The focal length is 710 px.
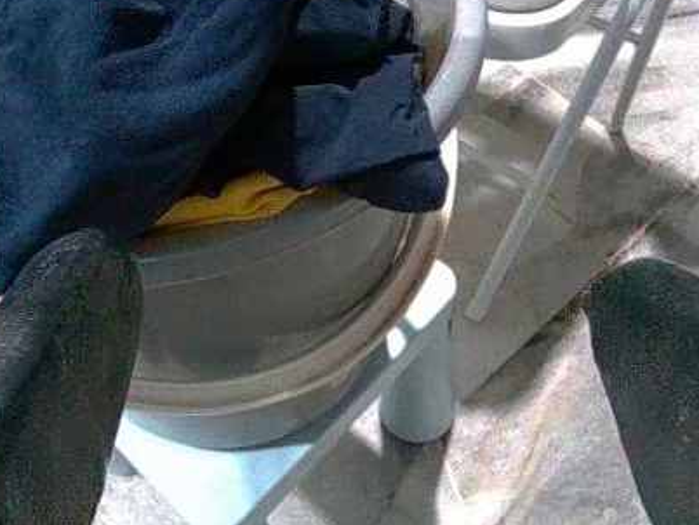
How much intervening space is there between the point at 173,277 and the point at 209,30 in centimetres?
8.8

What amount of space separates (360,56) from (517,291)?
2.334 ft

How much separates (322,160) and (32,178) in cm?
9.0

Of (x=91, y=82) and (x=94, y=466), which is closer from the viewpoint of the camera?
(x=94, y=466)

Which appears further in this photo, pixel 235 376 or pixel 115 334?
pixel 235 376

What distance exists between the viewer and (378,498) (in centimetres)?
77.1

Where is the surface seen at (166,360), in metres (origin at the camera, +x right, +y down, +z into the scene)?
(-0.090, 0.048, 0.337)

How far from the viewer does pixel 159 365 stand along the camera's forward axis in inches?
13.44

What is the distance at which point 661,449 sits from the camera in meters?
0.087

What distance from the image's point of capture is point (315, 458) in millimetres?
552

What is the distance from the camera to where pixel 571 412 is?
82.3 cm

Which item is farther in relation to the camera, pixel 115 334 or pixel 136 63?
pixel 136 63

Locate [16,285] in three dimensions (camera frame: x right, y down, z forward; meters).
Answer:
(-0.039, 0.003, 0.080)

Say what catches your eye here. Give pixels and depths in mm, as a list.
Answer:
- basket [275,331]: 340 mm

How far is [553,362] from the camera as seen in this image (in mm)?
860

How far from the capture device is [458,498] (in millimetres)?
771

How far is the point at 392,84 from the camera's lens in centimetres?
24.6

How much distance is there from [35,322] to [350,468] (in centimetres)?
75.2
